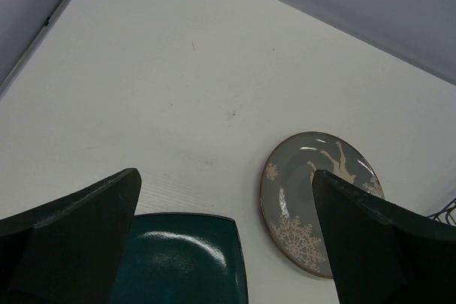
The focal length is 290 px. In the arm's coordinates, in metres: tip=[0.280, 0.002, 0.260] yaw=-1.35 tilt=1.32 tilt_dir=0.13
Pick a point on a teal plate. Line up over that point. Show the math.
Teal plate: pixel (177, 252)
Where the gripper would land: (171, 229)
Gap right in the image ≈ 0.010 m
Gap up in the image ≈ -0.026 m
Image right, in the arm's axes = (cos(yaw), sin(yaw)) = (cos(-1.35), sin(-1.35)) = (0.219, -0.976)
Image up, in the arm's axes = (-sin(yaw), cos(yaw)) = (0.976, 0.219)
Move = gap right * image right + gap up * image up = 0.010 * (0.219, -0.976) + (-0.026) * (0.976, 0.219) = (-0.023, -0.015) m
Target = tip + move = (0.280, 0.002) + (-0.023, -0.015) = (0.257, -0.013) m
Length of the move = sqrt((-0.023)^2 + (-0.015)^2) = 0.027 m
Already lined up (within 0.02 m)? 0.027 >= 0.02, so no
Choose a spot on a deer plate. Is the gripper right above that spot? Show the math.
Deer plate: pixel (297, 200)
Where the gripper would land: (171, 229)
Gap right in the image ≈ 0.180 m
Gap up in the image ≈ 0.051 m
Image right, in the arm's axes = (cos(yaw), sin(yaw)) = (cos(-1.35), sin(-1.35)) = (0.219, -0.976)
Image up, in the arm's axes = (-sin(yaw), cos(yaw)) = (0.976, 0.219)
Move = gap right * image right + gap up * image up = 0.180 * (0.219, -0.976) + 0.051 * (0.976, 0.219) = (0.089, -0.165) m
Target = tip + move = (0.280, 0.002) + (0.089, -0.165) = (0.369, -0.163) m
Length of the move = sqrt(0.089^2 + (-0.165)^2) = 0.187 m
Lined up (within 0.02 m)? 0.187 >= 0.02, so no
